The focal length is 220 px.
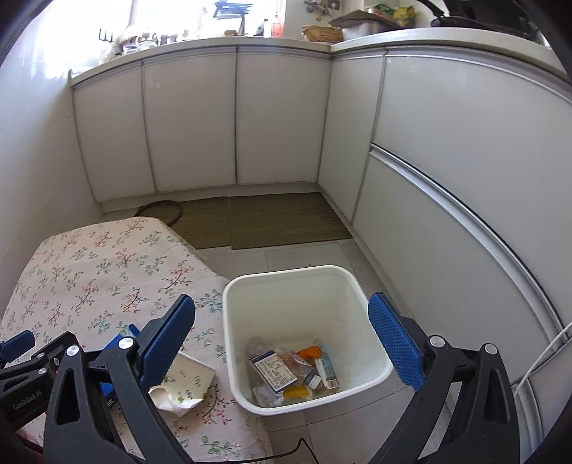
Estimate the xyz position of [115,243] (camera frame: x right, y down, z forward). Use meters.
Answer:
(-0.376, 0.015, 0.395)

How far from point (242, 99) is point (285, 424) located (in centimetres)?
109.9

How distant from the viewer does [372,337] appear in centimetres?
30.0

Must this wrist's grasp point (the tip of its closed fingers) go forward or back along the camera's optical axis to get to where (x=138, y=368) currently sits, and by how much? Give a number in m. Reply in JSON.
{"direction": "back", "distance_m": 0.075}

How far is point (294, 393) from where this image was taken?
383 mm

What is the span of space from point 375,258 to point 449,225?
1.075ft

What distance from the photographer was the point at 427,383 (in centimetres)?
4.4

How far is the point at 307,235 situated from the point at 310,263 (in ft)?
0.532

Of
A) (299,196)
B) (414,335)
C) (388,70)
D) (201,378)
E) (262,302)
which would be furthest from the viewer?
(299,196)

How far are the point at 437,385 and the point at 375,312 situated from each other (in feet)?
0.182

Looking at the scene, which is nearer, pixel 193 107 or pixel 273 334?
pixel 273 334

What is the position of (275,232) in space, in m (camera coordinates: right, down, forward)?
(-0.025, -0.015, 0.897)

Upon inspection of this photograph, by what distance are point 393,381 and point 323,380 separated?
0.725 ft

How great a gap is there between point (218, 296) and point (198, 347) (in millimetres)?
97

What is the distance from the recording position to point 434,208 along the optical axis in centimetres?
40.8

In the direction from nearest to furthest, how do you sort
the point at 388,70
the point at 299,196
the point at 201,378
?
the point at 201,378 → the point at 388,70 → the point at 299,196

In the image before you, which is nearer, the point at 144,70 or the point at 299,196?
the point at 144,70

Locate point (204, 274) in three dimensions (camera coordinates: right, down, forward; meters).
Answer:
(-0.135, 0.067, 0.366)

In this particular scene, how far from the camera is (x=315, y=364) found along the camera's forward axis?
43.9cm

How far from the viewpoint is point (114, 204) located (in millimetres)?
940

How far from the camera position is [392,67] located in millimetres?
420

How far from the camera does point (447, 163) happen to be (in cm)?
35.0

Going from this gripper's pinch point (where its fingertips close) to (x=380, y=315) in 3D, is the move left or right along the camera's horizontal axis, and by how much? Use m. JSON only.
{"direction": "right", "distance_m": 0.046}

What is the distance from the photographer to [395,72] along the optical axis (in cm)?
41.6

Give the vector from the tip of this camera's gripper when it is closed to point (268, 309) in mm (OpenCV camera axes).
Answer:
(-27, 104, 278)

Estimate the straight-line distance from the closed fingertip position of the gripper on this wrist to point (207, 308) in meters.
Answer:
0.226

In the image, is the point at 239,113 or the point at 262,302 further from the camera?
the point at 239,113
